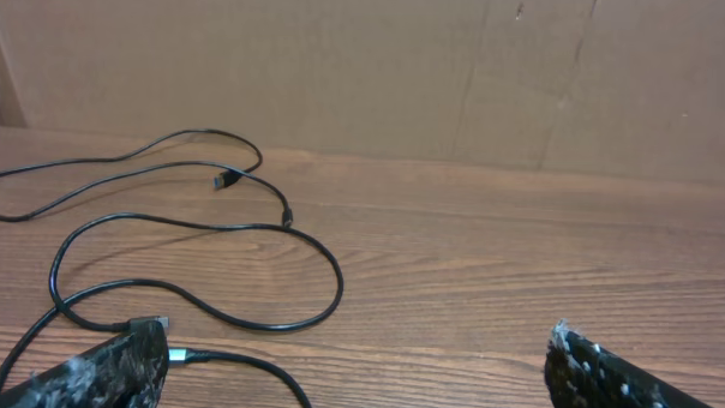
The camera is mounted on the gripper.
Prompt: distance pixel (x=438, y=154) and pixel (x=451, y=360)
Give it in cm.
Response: 38.9

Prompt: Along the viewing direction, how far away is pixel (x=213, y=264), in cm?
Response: 36.4

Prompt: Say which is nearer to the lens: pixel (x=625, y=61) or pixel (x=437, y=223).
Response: pixel (x=437, y=223)

